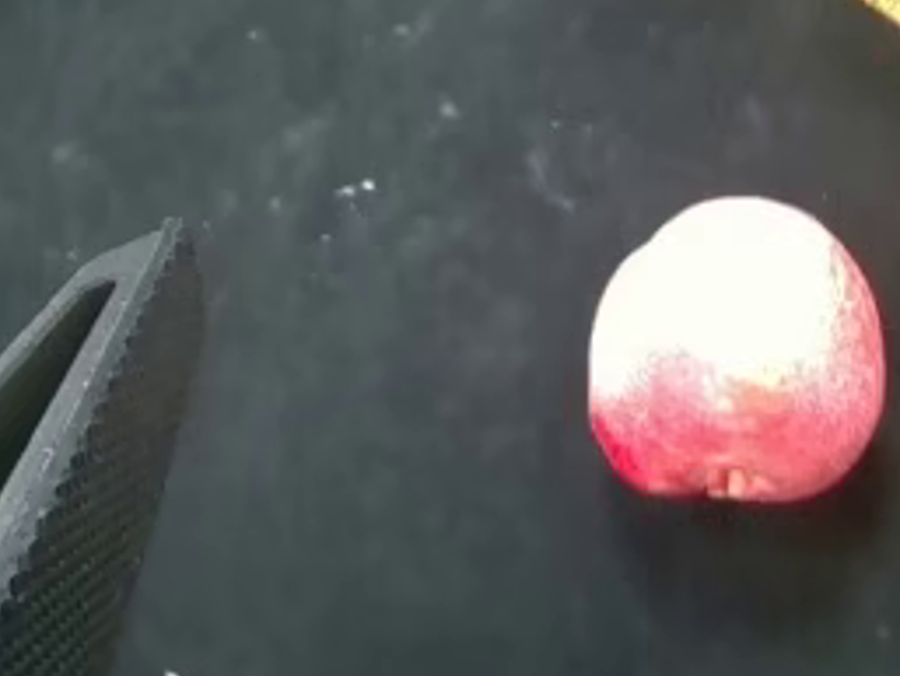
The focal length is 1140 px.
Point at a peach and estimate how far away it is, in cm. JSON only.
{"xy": [737, 352], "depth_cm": 24.0}
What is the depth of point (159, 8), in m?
0.381
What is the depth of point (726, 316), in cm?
24.2
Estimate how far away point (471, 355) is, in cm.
31.8
